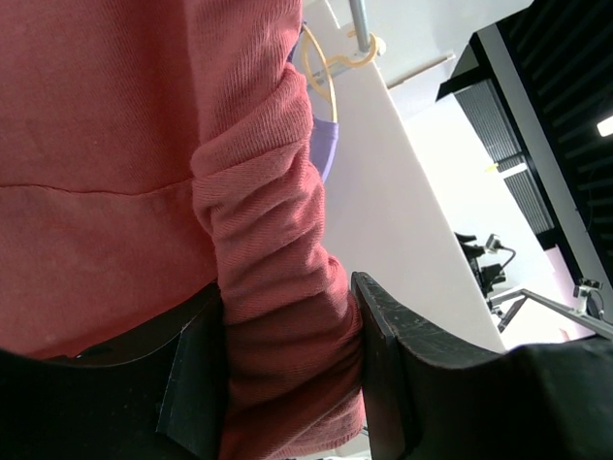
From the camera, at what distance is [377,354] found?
0.09 metres

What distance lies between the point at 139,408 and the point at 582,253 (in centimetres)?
417.8

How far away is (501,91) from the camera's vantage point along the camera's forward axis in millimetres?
3556

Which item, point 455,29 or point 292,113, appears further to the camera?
point 455,29

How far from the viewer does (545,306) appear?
1.60 m

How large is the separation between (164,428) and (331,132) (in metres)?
0.57

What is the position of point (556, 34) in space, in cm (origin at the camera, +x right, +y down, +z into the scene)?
(187.3, -146.4, 282.1)

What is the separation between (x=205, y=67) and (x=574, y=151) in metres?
3.87

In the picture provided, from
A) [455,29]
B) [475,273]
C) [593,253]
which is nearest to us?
[475,273]

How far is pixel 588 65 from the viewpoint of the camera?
262.9 cm

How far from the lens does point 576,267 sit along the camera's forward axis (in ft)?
11.18

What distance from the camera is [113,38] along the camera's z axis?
13.5 cm

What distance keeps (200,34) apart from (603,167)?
3.65 meters

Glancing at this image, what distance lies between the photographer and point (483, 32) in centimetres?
358.3

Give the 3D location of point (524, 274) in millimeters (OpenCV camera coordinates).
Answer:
(1069, 217, 1834)

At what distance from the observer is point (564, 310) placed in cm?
141.2

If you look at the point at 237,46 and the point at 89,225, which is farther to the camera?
the point at 89,225

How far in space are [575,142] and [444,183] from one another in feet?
6.52

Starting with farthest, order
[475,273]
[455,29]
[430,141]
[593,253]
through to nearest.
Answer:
[593,253], [430,141], [455,29], [475,273]

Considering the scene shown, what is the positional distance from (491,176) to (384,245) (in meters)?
1.39

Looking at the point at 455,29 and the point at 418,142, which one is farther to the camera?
the point at 418,142

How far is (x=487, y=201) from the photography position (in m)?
1.88

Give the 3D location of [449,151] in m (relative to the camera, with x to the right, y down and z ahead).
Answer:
(0.730, -0.398, 1.927)
